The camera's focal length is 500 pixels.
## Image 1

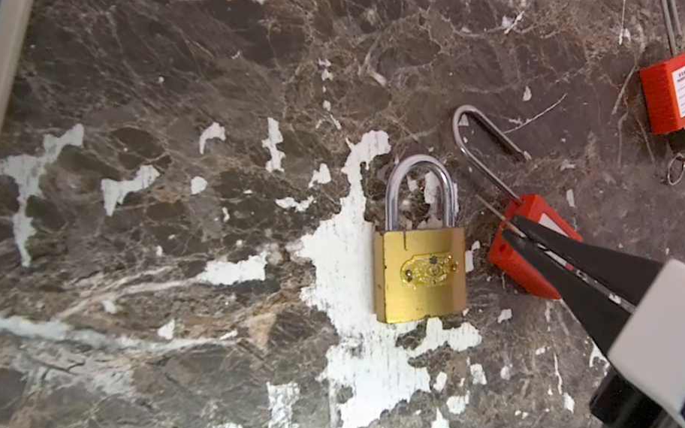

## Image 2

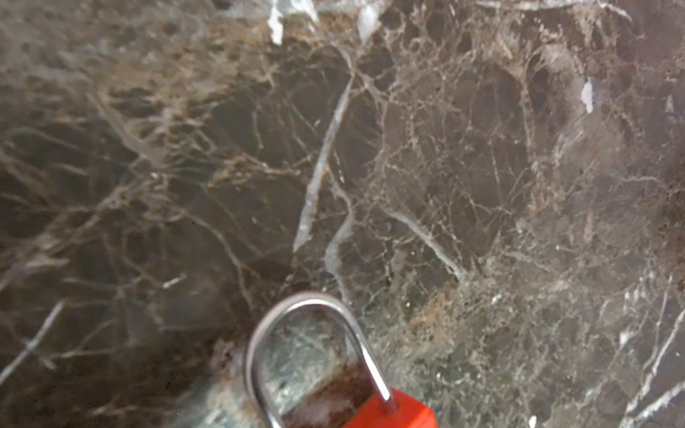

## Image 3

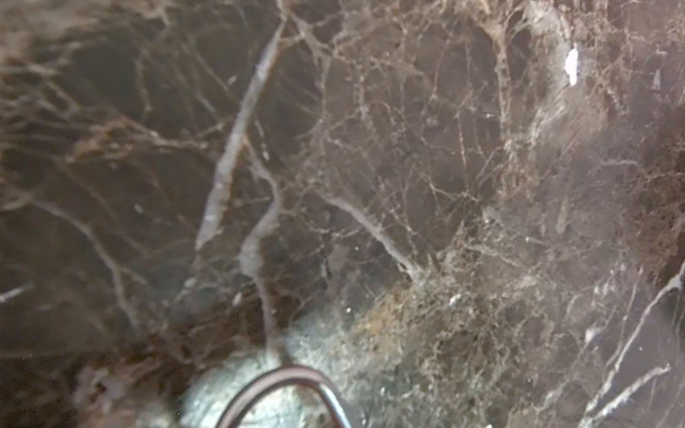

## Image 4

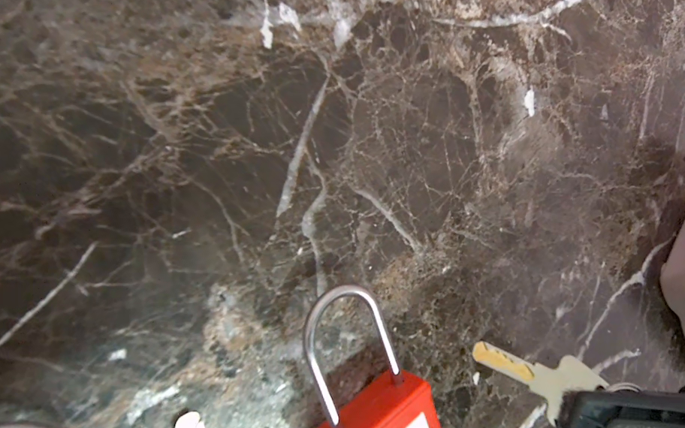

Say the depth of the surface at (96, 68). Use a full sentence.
In camera coordinates, the surface at (96, 68) has a depth of 133 millimeters.

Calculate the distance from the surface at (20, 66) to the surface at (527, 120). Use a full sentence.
The actual distance between the surface at (20, 66) and the surface at (527, 120) is close to 186 millimeters.

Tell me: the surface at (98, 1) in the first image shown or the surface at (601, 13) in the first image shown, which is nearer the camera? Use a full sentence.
Between the surface at (98, 1) in the first image shown and the surface at (601, 13) in the first image shown, the one closer to the camera is the surface at (98, 1) in the first image shown.

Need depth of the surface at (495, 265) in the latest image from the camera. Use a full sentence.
From the look of it, the surface at (495, 265) in the latest image is 217 millimeters from the camera.

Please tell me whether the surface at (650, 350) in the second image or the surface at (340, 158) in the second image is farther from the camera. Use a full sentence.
Of the two, the surface at (650, 350) in the second image and the surface at (340, 158) in the second image, the farther is the surface at (650, 350) in the second image.

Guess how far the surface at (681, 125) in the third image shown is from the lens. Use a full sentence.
The camera is separated from the surface at (681, 125) in the third image shown by 222 millimeters.

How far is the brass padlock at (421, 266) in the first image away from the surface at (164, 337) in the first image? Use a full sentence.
The 3D distance between the brass padlock at (421, 266) in the first image and the surface at (164, 337) in the first image comes to 108 millimeters.

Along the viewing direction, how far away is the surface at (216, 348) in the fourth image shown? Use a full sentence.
Along the camera's viewing axis, the surface at (216, 348) in the fourth image shown is 151 millimeters out.

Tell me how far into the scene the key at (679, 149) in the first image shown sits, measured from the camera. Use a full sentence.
The key at (679, 149) in the first image shown is at a depth of 347 millimeters.

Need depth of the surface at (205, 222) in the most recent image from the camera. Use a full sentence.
The distance between the lens and the surface at (205, 222) in the most recent image is 148 millimeters.

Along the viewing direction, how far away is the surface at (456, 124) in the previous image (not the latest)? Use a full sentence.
The surface at (456, 124) in the previous image (not the latest) has a depth from the camera of 137 millimeters.

